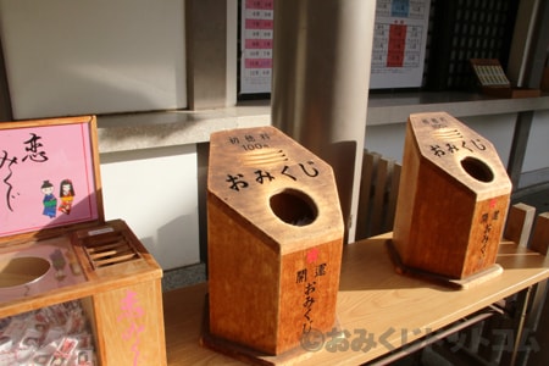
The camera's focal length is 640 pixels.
Q1. Judging by depth only, is the wooden omikuji box at (270,242) nearer to the viewer than the round hole in box top at (293,208)?
A1. Yep

Q2. what's the real distance the round hole in box top at (293,208) to point (75,312)
A2. 43.9 cm

Q3. what is distance of point (286,5) to the camera
A3. 134.8 cm

Q4. Say whether point (321,112) sits closer to the lens than point (75,312) does.
A4. Nope

